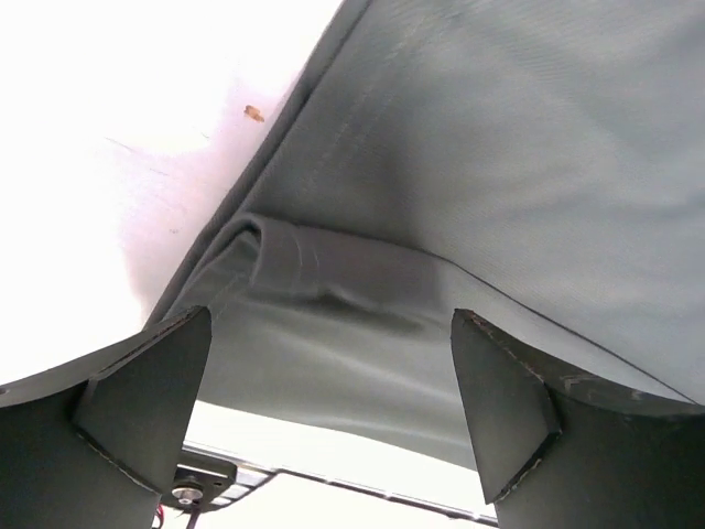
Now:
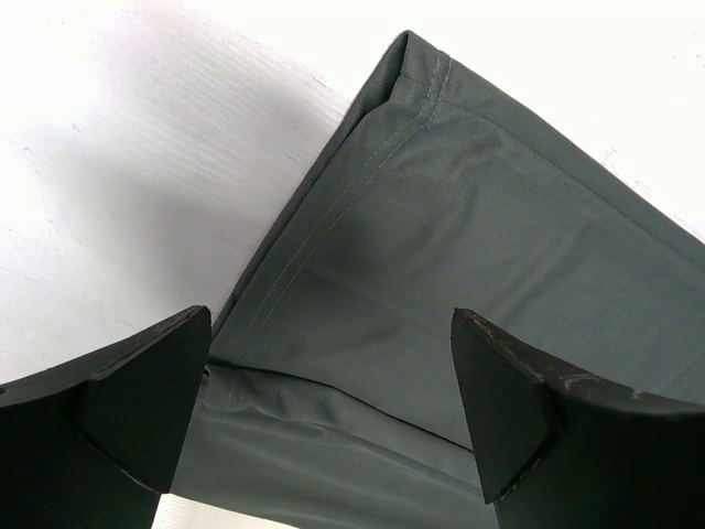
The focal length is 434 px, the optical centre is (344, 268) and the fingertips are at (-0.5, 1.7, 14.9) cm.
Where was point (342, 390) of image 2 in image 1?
[457, 264]
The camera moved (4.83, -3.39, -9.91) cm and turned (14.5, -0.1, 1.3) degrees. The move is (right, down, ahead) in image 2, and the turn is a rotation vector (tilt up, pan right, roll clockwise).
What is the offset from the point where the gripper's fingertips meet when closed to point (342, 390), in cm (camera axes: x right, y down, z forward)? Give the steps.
In image 1: (457, 264)
Lens distortion: small
Corrected for the turn = (457, 264) rotated by (-14.5, 0.1, -1.3) degrees = (462, 373)
Shift in x = 462 - 342 = 120 px
Pixels from centre = 462 - 344 = 118 px
Depth = (focal length · move right - pixels from centre · move ahead) / shift = (434 · 4.83 - 118 · (-9.91)) / 120 = (2096.22 - (-1169.38)) / 120 = 3265.6 / 120 = 27.2 cm
Right of the camera = (x - centre x) · depth / focal length = (342 - 344) · 27.2 / 434 = -0.1 cm
Down from the camera = (y - centre y) · depth / focal length = (390 - 268) · 27.2 / 434 = 7.6 cm
From the fingertips = (right, down, depth) - fingertips = (-0.1, 7.6, 27.2) - (-0.5, 1.7, 14.9) = (0.4, 5.9, 12.3) cm
Would the fingertips close on that exact spot? no
